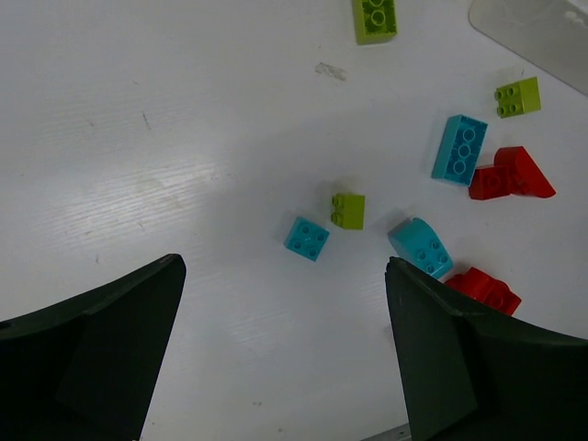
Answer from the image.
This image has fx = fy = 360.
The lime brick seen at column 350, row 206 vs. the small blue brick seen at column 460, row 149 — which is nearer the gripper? lime brick
